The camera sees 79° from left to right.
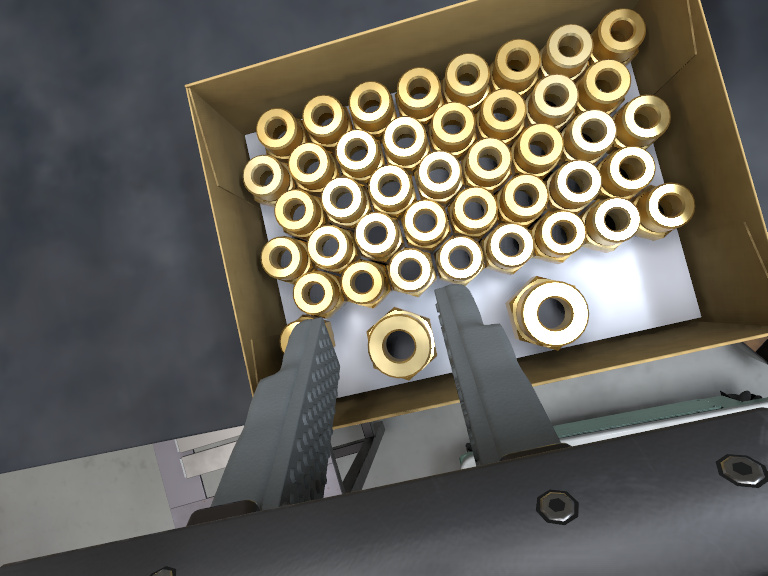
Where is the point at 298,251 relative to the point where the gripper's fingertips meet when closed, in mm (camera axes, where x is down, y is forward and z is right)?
(-28, 38, -35)

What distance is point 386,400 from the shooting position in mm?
189

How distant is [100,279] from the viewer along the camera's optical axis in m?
0.247

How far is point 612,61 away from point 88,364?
283 millimetres

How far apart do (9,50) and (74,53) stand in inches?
1.55

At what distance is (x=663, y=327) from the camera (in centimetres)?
20.7

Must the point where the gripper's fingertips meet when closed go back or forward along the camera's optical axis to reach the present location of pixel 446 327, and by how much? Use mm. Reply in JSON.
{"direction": "back", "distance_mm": 29}

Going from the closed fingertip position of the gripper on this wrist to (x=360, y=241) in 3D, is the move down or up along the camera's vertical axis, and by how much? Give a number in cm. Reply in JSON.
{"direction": "up", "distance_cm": 3.2}

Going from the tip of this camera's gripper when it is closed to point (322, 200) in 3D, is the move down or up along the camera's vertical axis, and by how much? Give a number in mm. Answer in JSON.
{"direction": "up", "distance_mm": 49}

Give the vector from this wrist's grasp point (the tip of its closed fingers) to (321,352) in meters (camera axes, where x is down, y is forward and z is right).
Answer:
(0.006, -0.015, -0.019)

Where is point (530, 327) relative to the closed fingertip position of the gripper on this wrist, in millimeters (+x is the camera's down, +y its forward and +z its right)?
(2, 24, 55)

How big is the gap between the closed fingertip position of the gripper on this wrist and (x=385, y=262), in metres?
0.055

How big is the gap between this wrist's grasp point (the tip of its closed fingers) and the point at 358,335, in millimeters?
57

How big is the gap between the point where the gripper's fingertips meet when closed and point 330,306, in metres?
0.044

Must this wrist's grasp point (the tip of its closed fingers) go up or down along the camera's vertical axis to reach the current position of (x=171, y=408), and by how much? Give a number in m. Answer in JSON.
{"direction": "down", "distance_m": 0.049}

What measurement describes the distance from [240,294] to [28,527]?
4.220 ft

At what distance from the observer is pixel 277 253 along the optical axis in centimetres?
19.8

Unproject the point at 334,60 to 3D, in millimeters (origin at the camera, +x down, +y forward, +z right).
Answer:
(-87, 179, -19)

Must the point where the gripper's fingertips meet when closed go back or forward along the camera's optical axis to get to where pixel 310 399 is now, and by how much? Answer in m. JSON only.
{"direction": "back", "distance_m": 0.037}

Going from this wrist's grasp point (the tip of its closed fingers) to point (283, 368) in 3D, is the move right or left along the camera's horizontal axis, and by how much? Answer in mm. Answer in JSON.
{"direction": "left", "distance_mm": 28}
